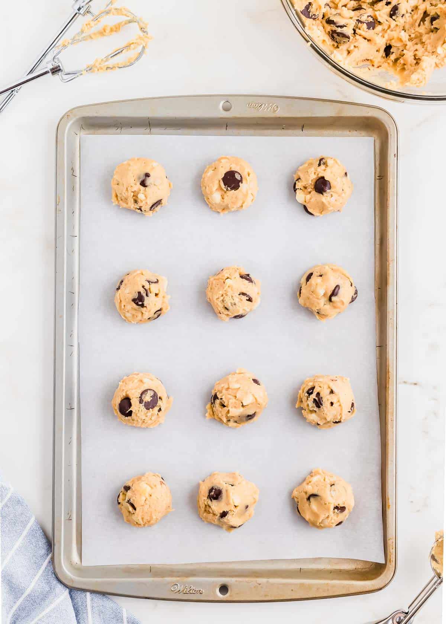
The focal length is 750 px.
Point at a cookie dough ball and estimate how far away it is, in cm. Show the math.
Location: (323, 499)
Edges: (300, 484), (348, 514)
Size in pixels = sqrt((348 - 300)**2 + (514 - 484)**2) = 57 px
Actual size ~ 4.8 cm
Depth = focal length * actual size / size in pixels = 750 * 4.8 / 57 = 63.2 cm
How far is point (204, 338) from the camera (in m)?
0.661
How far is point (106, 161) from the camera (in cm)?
66.1
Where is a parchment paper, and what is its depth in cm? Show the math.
Location: (226, 350)
Edges: (223, 138), (229, 559)
Size in pixels = sqrt((229 - 223)**2 + (559 - 138)**2) = 421 px
Actual size ~ 37.0 cm
Depth = focal length * actual size / size in pixels = 750 * 37.0 / 421 = 65.9 cm
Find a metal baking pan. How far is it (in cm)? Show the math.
Location: (67, 343)
Edges: (210, 601), (225, 95)
Size in pixels = sqrt((225 - 210)**2 + (601 - 95)**2) = 506 px
Actual size ~ 43.8 cm
Depth = focal length * actual size / size in pixels = 750 * 43.8 / 506 = 64.9 cm
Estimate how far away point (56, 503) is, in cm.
64.4
